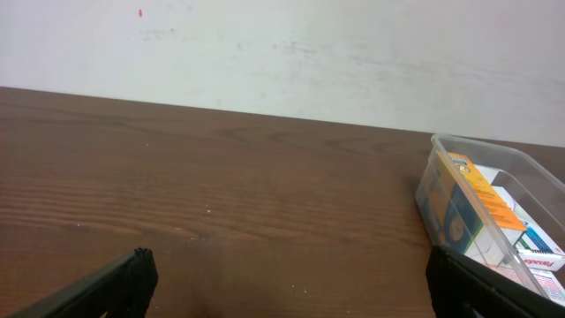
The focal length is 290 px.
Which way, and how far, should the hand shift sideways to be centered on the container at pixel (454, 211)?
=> The left/right displacement of the container relative to the tool tip is 190mm right.
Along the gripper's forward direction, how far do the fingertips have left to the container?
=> The forward distance from the fingertips along the tool axis to the container is 190mm.
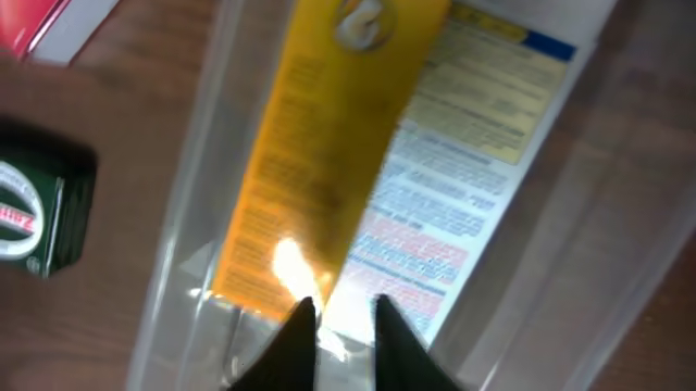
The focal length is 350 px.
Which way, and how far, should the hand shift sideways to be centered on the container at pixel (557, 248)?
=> The left/right displacement of the container relative to the tool tip is 118mm right.
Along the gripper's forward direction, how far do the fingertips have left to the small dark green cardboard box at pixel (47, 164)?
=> The forward distance from the fingertips along the tool axis to the small dark green cardboard box is 112mm.
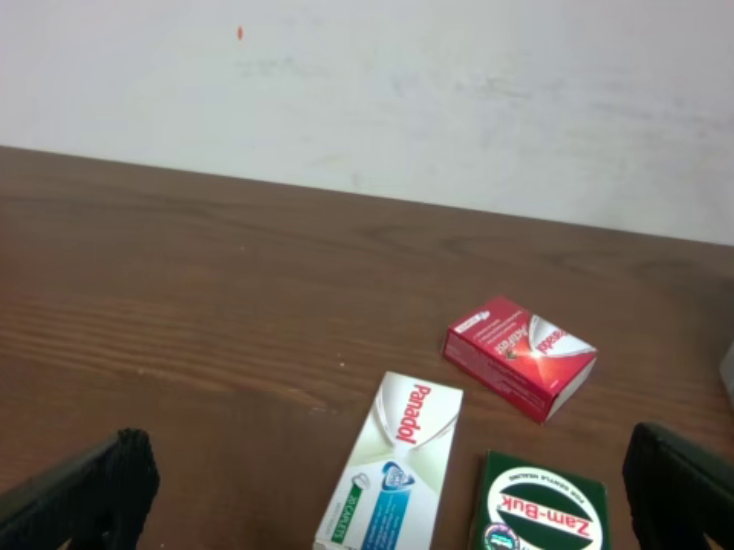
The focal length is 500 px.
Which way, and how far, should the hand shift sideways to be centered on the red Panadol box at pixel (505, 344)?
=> The left/right displacement of the red Panadol box at pixel (505, 344) relative to the tool tip is 89mm right.
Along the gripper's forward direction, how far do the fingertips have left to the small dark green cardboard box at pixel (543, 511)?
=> The forward distance from the fingertips along the tool axis to the small dark green cardboard box at pixel (543, 511) is 99mm.
